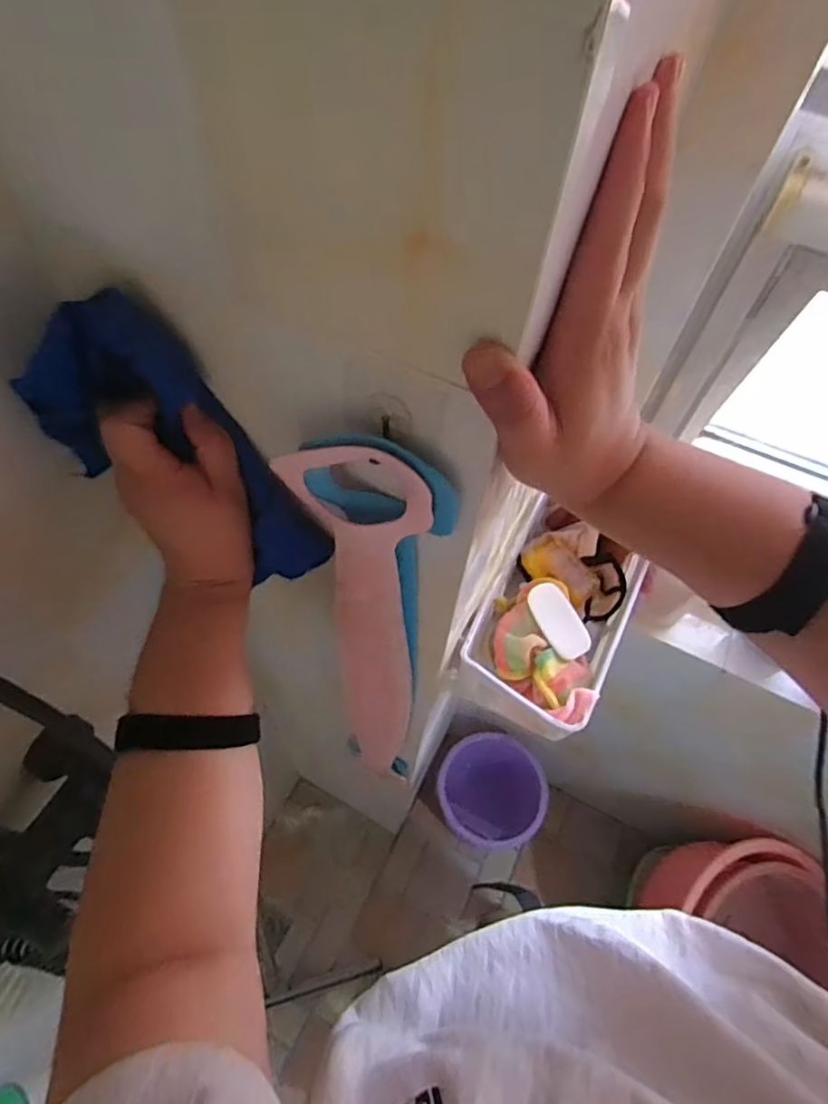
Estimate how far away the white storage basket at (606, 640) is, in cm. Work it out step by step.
Opposite edges: (629, 555), (554, 742)
True size: about 21.2 cm
Apparent size = sqrt((629 - 554)^2 + (742 - 555)^2) = 201 px
Focal length: about 580 px
Distance from the camera = focal length * true size / apparent size = 580 * 21.2 / 201 = 61.2 cm
